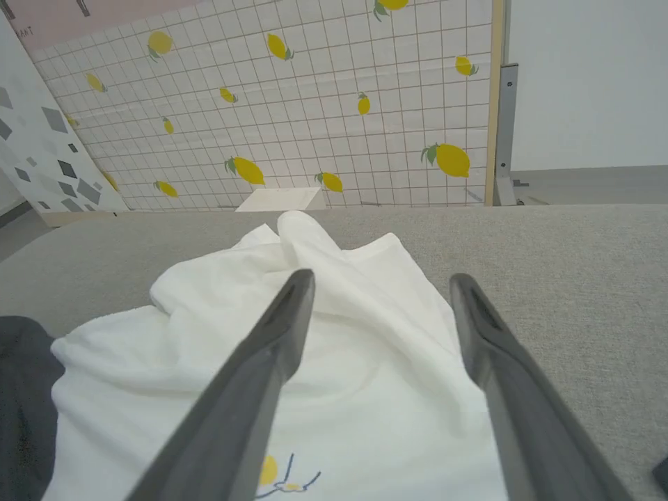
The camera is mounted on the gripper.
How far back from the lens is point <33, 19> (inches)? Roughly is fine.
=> 38 in
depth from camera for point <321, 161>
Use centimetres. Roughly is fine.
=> 96 cm
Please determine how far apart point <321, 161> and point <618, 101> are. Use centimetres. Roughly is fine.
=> 78 cm
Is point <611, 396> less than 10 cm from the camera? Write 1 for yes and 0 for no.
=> 0
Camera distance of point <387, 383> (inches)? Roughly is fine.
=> 9 in
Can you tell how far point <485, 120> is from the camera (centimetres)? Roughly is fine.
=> 75 cm
